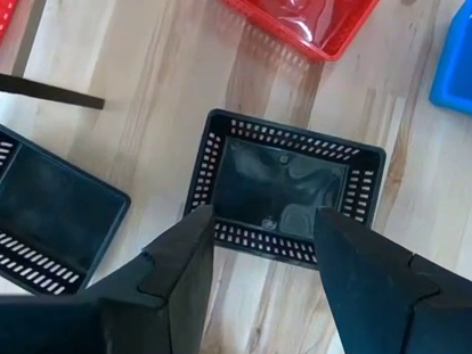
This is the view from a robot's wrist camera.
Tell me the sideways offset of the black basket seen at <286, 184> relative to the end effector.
Right 3.8 centimeters.
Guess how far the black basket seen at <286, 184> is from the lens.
36.9 centimeters.
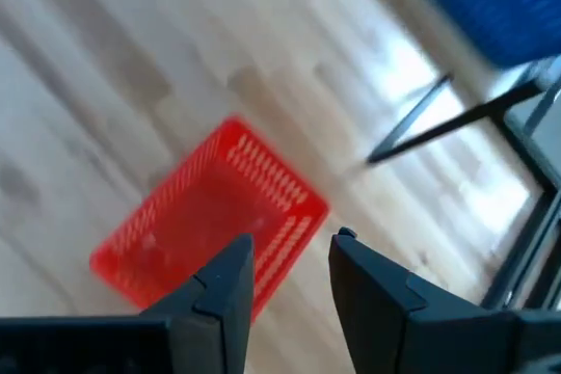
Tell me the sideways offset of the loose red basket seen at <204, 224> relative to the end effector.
Left 6.1 centimeters.
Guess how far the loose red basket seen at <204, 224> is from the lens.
29.4 centimeters.
